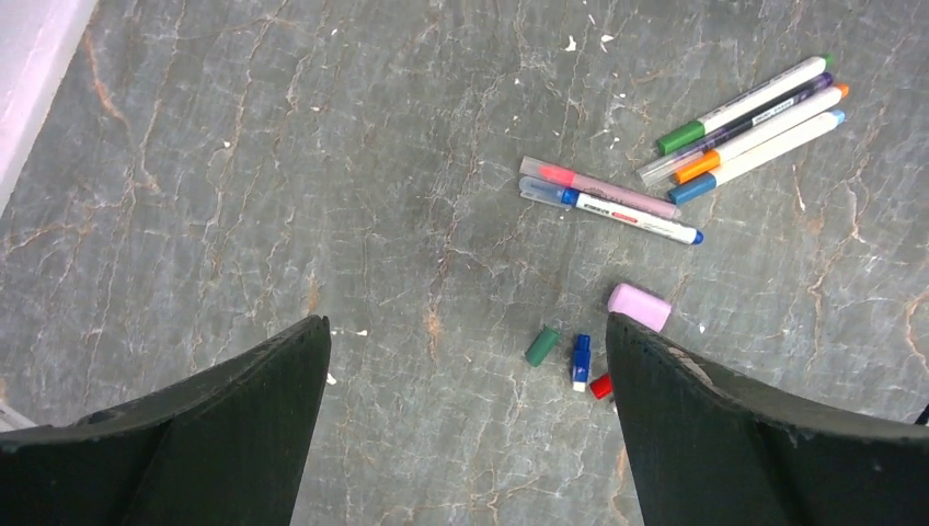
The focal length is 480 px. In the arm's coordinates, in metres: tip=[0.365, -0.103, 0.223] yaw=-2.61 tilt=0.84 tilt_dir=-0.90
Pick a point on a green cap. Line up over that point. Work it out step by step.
Green cap: pixel (547, 340)
Spot straight below the gripper: (510, 273)
Gap right in the picture ≈ 0.028 m
Gap up in the picture ≈ -0.050 m
Picture right, in the arm's axes = (cos(yaw), sin(yaw)) = (cos(-2.61), sin(-2.61)) = (-0.862, -0.507)
Picture up, in the arm's axes = (-sin(yaw), cos(yaw)) = (0.507, -0.862)
Move = gap right × picture right + gap up × picture up = 0.028 × (-0.862, -0.507) + (-0.050) × (0.507, -0.862) = (-0.049, 0.029) m
Goal = tip + move = (0.365, -0.103) + (-0.049, 0.029) = (0.316, -0.074) m
Length of the move = √((-0.049)² + 0.029²) = 0.057 m
Lined up before the move (within 0.02 m)? 0.057 ≥ 0.02, so no
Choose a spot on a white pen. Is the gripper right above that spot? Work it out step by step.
White pen: pixel (540, 191)
Spot straight below the gripper: (510, 273)
Gap right in the picture ≈ 0.022 m
Gap up in the picture ≈ 0.060 m
Picture right, in the arm's axes = (cos(yaw), sin(yaw)) = (cos(-2.61), sin(-2.61)) = (-0.862, -0.507)
Picture up, in the arm's axes = (-sin(yaw), cos(yaw)) = (0.507, -0.862)
Move = gap right × picture right + gap up × picture up = 0.022 × (-0.862, -0.507) + 0.060 × (0.507, -0.862) = (0.011, -0.063) m
Goal = tip + move = (0.365, -0.103) + (0.011, -0.063) = (0.376, -0.166) m
Length of the move = √(0.011² + (-0.063)²) = 0.064 m
Lined up (within 0.02 m)? 0.064 ≥ 0.02, so no
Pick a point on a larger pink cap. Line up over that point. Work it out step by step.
Larger pink cap: pixel (656, 307)
Spot straight below the gripper: (510, 273)
Gap right in the picture ≈ 0.103 m
Gap up in the picture ≈ -0.022 m
Picture right, in the arm's axes = (cos(yaw), sin(yaw)) = (cos(-2.61), sin(-2.61)) = (-0.862, -0.507)
Picture up, in the arm's axes = (-sin(yaw), cos(yaw)) = (0.507, -0.862)
Move = gap right × picture right + gap up × picture up = 0.103 × (-0.862, -0.507) + (-0.022) × (0.507, -0.862) = (-0.100, -0.033) m
Goal = tip + move = (0.365, -0.103) + (-0.100, -0.033) = (0.265, -0.136) m
Length of the move = √((-0.100)² + (-0.033)²) = 0.105 m
Lined up before the move (within 0.02 m)? 0.105 ≥ 0.02, so no
